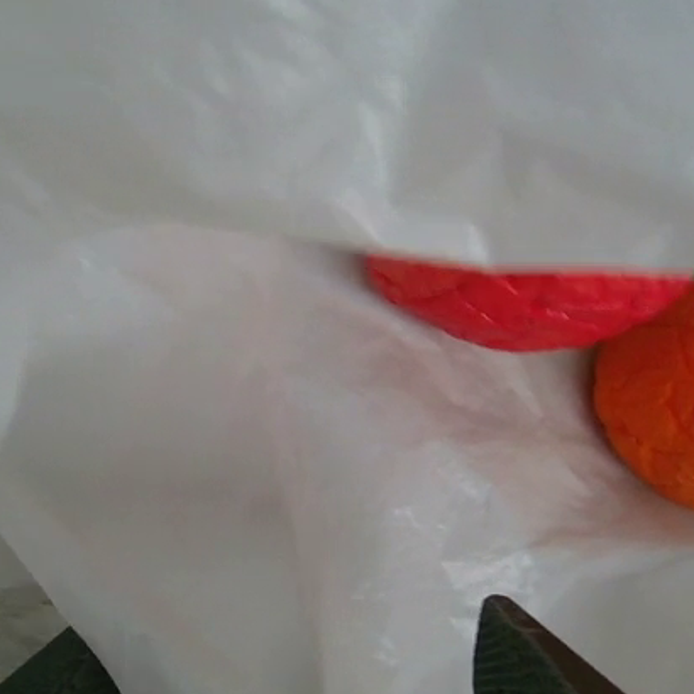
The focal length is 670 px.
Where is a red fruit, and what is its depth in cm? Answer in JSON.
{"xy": [523, 310], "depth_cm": 12.5}
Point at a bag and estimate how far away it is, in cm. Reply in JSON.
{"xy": [124, 373], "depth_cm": 11.6}
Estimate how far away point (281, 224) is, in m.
0.127
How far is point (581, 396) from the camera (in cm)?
17.9
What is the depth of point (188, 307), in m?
0.124
